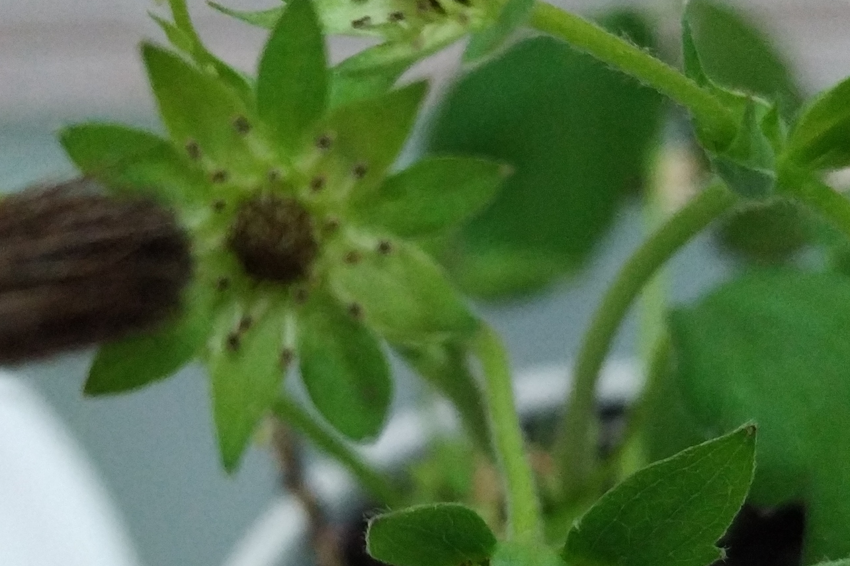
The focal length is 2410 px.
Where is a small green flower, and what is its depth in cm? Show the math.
Position in the image: (290, 232)
Opposite edges: (222, 63), (348, 434)
Size in pixels = √((348 - 222)² + (434 - 63)²) = 392 px
Actual size ≈ 2.5 cm
Depth = focal length × actual size / size in pixels = 2410 × 2.5 / 392 = 15.4 cm
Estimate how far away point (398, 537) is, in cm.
13.9
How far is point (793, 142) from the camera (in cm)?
14.5
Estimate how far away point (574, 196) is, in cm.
22.6
